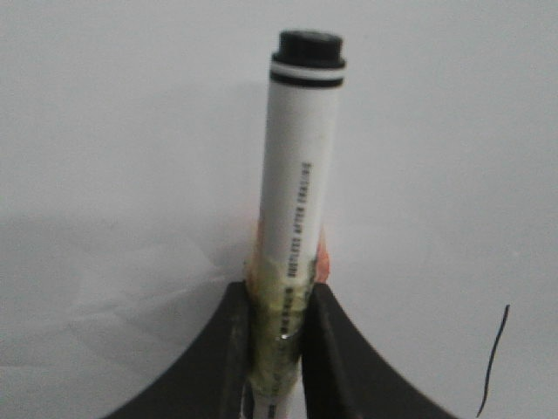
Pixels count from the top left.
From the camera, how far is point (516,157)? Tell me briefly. Point (516,157) sits about 0.145 m away.
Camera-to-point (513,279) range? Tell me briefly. I'd say 0.166 m.
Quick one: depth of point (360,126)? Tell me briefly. Estimated at 0.131 m.
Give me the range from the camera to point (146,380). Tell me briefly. About 0.144 m from the camera.
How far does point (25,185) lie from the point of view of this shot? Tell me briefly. Maybe 0.115 m.
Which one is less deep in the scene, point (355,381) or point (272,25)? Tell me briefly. Point (355,381) is nearer the lens.
